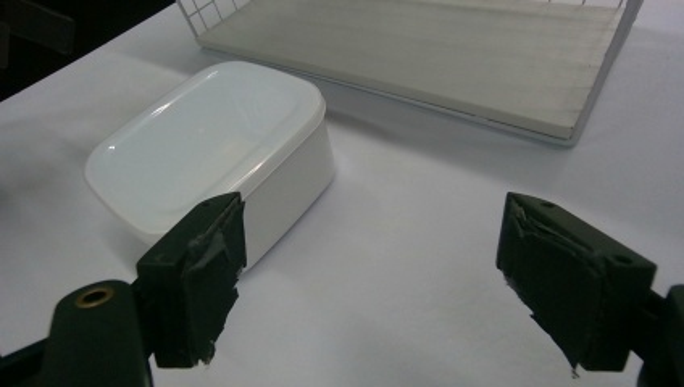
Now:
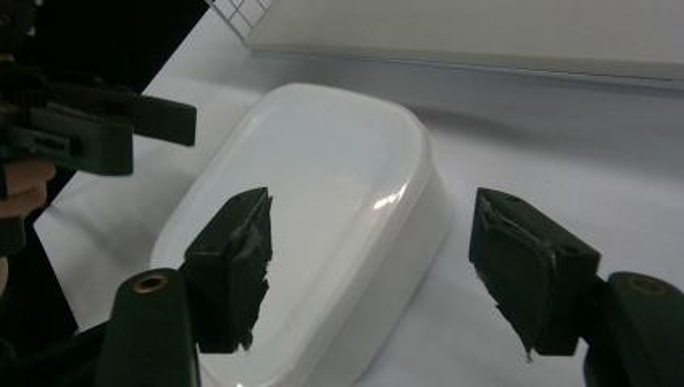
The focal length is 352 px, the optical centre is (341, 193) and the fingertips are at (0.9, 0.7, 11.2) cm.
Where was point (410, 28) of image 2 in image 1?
[334, 55]
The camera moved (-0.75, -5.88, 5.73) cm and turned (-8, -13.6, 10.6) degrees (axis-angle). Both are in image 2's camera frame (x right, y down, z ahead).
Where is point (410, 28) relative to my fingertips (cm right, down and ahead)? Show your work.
Match in image 1: (334, 55)
Lens distortion: small
With the camera's turn undone = (334, 55) rotated by (8, 13.6, -10.6) degrees = (388, -12)
Shift in y = -12 - 28 = -40 px
Pixels from centre = -12 - 193 = -205 px
Depth = (focal length * move down - pixels from centre * move ahead) / shift = (352 * (-5.88) - (-205) * 5.73) / (-40) = (-2069.76 - (-1174.65)) / (-40) = -895.11 / (-40) = 22.4 cm
Right of the camera = (x - centre x) * depth / focal length = (410 - 341) * 22.4 / 352 = 4.4 cm
Down from the camera = (y - centre y) * depth / focal length = (28 - 193) * 22.4 / 352 = -10.5 cm
Offset = (right, down, depth) - fingertips = (4.4, -10.5, 22.4) - (0.9, 0.7, 11.2) = (3.5, -11.2, 11.2) cm
Would the fingertips close on that exact spot? no
